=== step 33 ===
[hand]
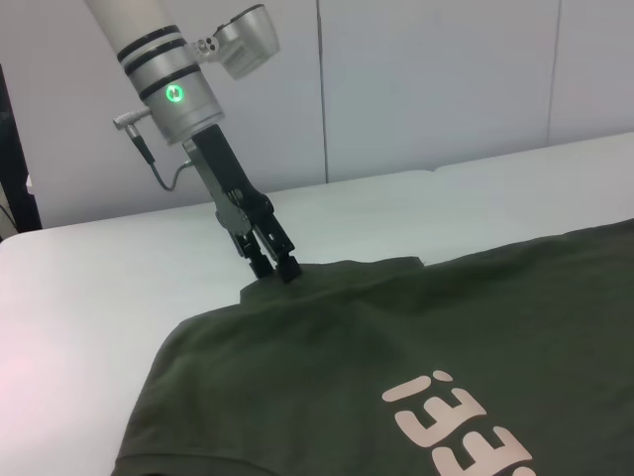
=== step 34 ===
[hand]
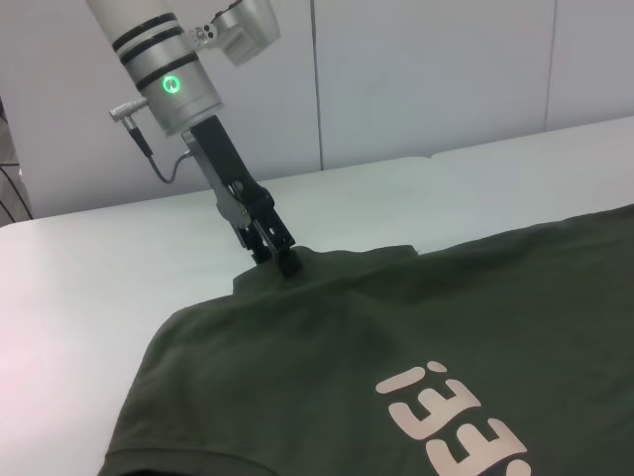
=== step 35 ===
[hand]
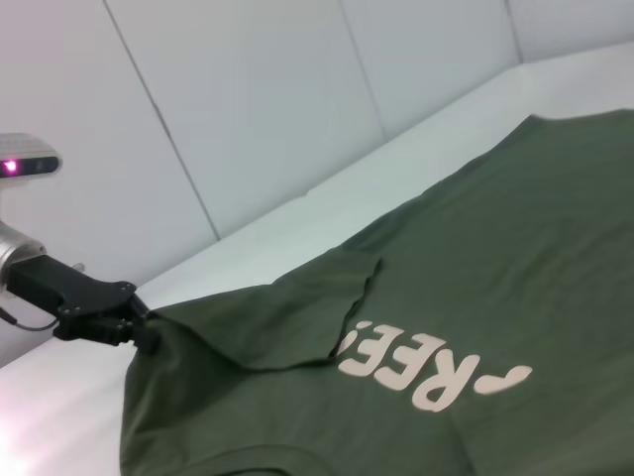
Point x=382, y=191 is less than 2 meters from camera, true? yes
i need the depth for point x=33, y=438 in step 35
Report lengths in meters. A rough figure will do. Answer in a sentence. Measured from the camera, point x=33, y=438 in step 35 is 0.57 meters away.
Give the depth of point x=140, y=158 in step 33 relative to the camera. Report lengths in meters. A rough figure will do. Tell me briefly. Point x=140, y=158 in step 33 sits 0.80 meters from the camera.
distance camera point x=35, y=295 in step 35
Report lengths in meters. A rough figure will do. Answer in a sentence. Point x=35, y=295 in step 35 appears at a camera distance of 0.53 meters.
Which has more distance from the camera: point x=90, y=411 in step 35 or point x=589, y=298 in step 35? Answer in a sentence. As for point x=589, y=298 in step 35 and point x=90, y=411 in step 35, the farther away is point x=90, y=411 in step 35.
